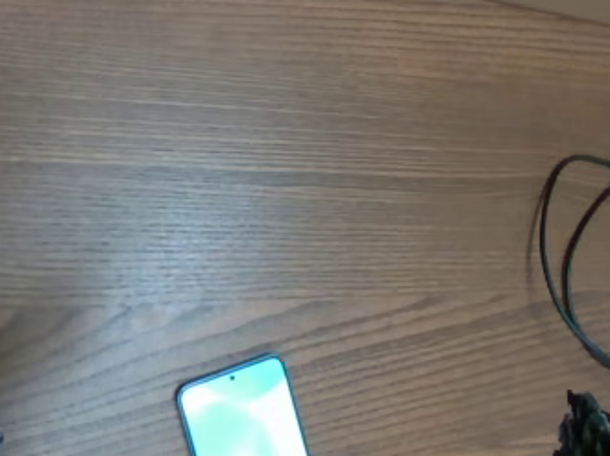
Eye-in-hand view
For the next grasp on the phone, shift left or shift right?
left
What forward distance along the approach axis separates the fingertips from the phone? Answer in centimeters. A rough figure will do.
22
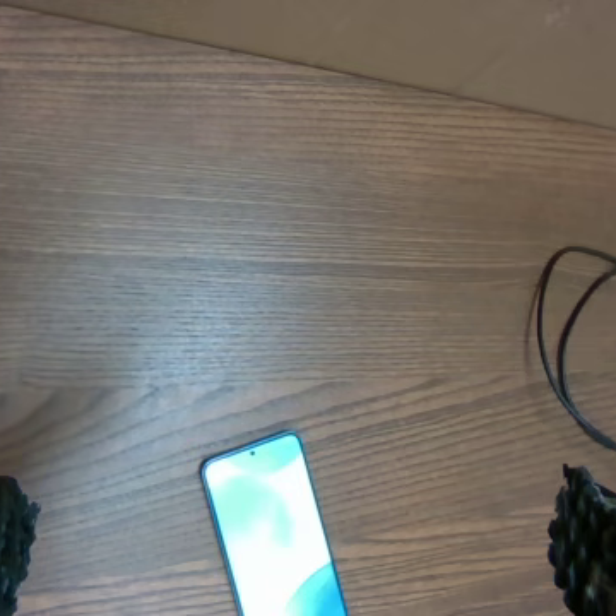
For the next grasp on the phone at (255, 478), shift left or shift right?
left
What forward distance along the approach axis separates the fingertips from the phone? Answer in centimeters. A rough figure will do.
23
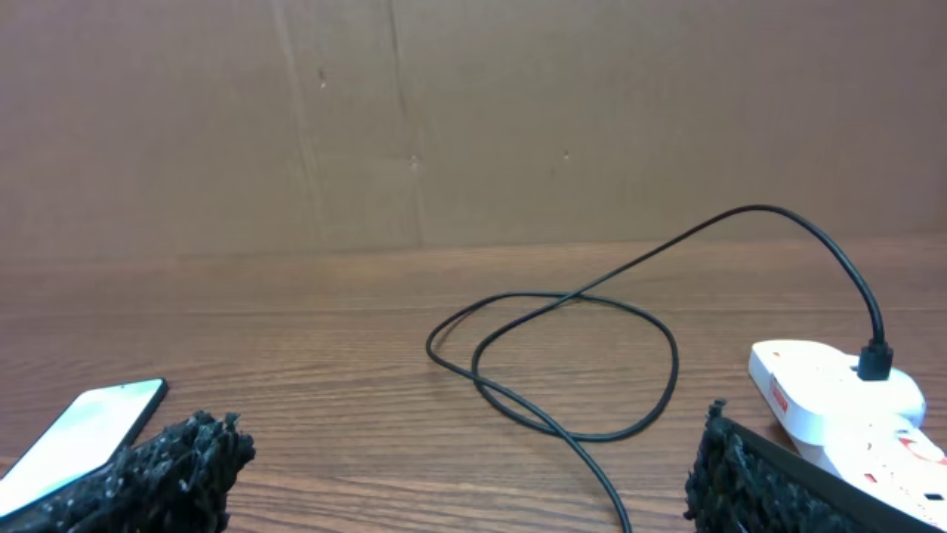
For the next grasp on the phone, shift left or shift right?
left
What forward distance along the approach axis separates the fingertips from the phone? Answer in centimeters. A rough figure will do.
22
